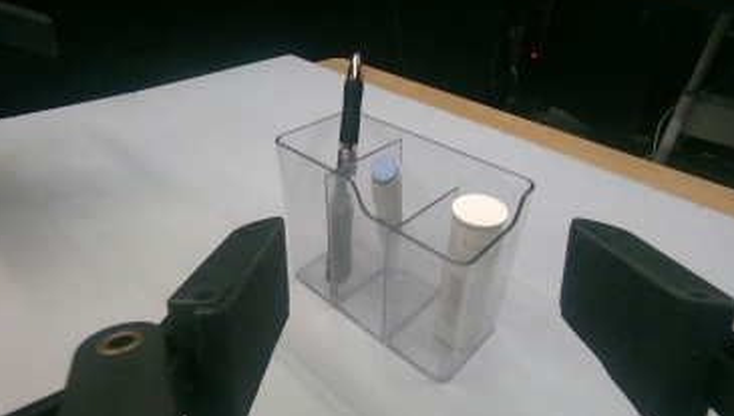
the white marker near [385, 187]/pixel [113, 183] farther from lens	pixel [113, 183]
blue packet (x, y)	Not in this picture.
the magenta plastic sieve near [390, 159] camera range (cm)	Not visible.
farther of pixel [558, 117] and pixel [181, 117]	pixel [558, 117]
